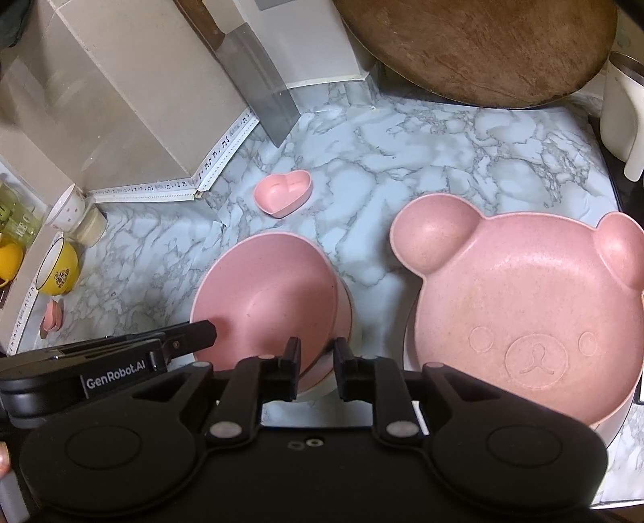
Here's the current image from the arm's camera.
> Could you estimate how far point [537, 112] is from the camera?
29.9cm.
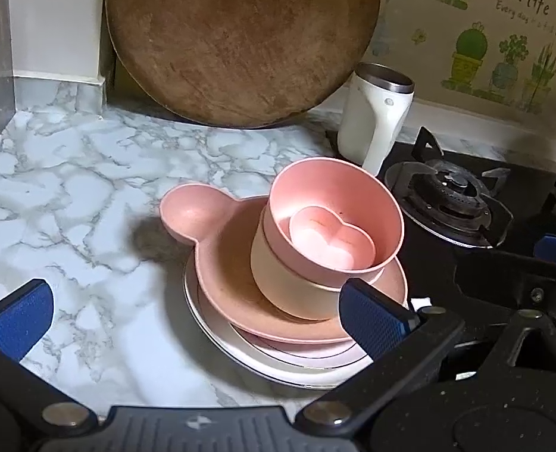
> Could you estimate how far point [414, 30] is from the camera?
72.6cm.
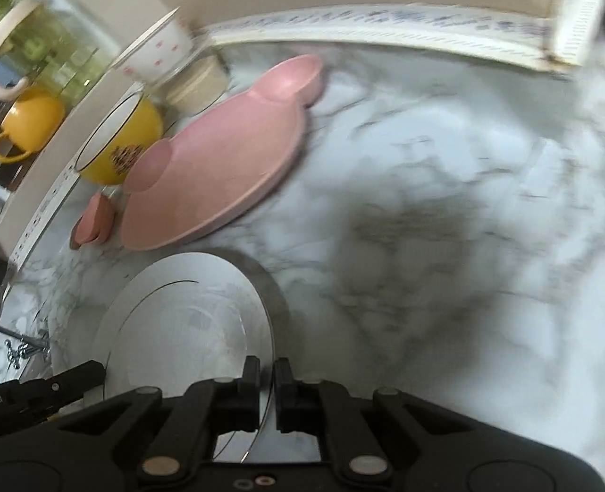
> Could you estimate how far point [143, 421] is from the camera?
7.0cm.
